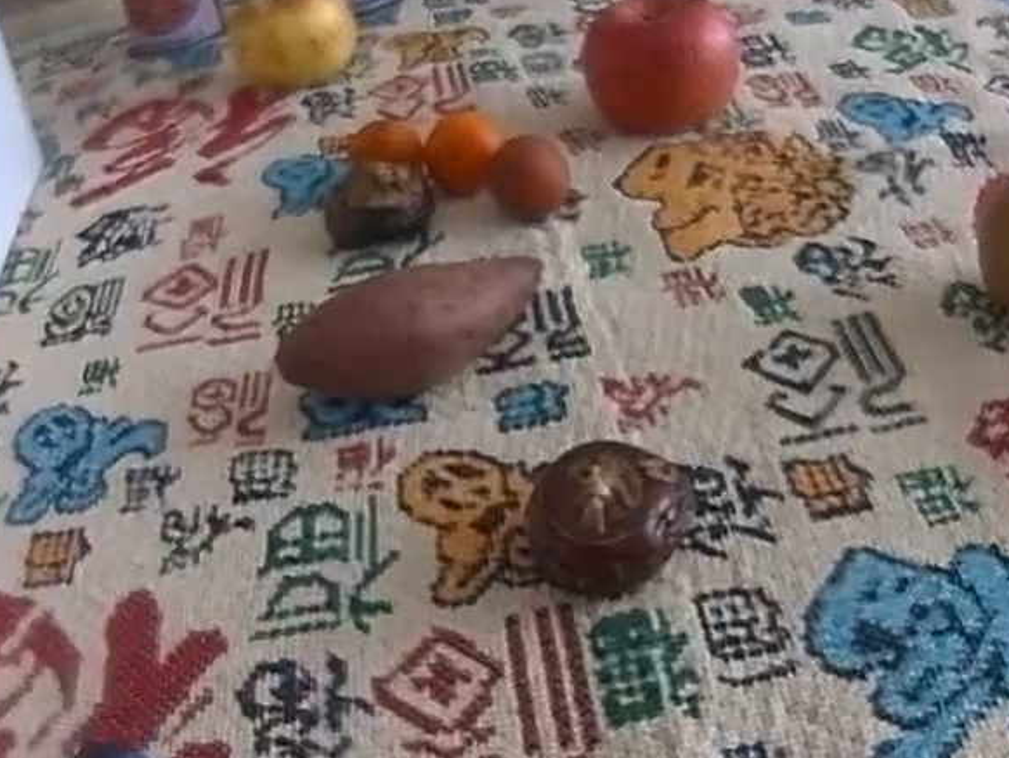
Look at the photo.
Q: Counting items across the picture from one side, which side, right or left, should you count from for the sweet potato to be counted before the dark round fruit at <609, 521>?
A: left
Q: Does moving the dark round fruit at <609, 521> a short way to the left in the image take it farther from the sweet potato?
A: no
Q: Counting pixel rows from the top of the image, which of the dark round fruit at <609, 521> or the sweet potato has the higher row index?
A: the dark round fruit
